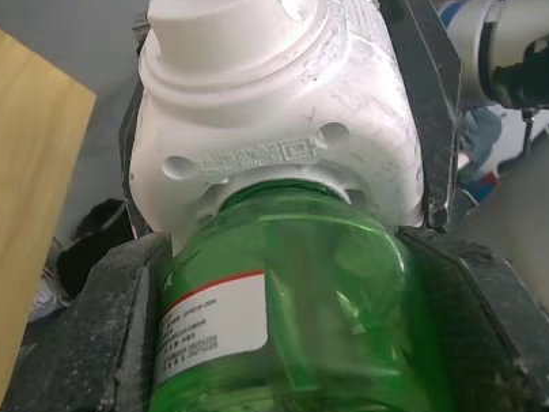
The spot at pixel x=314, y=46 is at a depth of three inches.
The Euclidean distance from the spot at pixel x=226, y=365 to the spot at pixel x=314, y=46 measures two inches.
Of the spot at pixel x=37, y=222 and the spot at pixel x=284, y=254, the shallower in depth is the spot at pixel x=284, y=254.
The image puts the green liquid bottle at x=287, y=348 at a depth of three inches.
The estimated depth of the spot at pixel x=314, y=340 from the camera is three inches.
